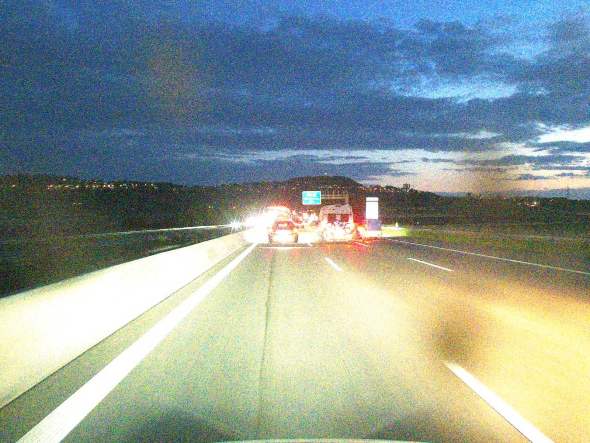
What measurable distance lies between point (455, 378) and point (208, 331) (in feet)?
11.7

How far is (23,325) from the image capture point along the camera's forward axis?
564 centimetres

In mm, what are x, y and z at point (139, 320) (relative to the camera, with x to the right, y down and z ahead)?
(-2362, 1435, 9051)

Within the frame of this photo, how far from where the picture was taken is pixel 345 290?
43.1 feet

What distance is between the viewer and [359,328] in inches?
335

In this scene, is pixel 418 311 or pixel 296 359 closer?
pixel 296 359

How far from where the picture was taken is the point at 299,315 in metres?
9.61

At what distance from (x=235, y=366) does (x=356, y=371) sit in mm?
1266

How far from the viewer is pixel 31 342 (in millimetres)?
5737

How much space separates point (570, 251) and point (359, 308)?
68.8ft

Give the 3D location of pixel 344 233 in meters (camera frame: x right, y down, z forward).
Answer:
(3.12, 0.71, 37.58)

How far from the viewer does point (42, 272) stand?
8826 millimetres

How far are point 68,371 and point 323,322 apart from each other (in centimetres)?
396

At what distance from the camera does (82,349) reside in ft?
22.0

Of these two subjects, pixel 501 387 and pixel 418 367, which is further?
pixel 418 367

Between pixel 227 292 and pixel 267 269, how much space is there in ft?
19.1

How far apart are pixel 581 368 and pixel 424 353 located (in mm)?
1656

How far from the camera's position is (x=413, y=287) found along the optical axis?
45.0 feet

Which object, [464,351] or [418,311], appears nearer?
[464,351]

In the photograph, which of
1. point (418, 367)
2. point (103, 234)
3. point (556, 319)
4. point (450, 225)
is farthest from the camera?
point (103, 234)

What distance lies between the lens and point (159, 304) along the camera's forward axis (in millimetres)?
10697

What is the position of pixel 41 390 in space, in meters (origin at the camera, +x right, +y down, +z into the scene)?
(-2.27, 1.43, 5.34)

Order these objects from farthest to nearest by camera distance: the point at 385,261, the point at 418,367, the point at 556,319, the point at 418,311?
the point at 385,261 > the point at 418,311 > the point at 556,319 > the point at 418,367
